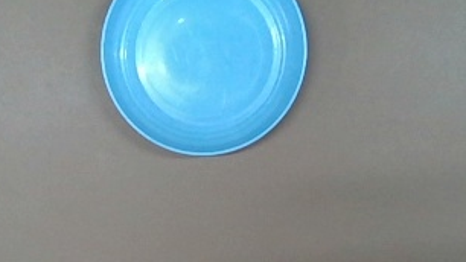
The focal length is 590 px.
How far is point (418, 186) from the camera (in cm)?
61.2
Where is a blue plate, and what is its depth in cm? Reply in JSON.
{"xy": [204, 51], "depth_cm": 58.6}
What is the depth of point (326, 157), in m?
0.608
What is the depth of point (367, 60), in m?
0.592
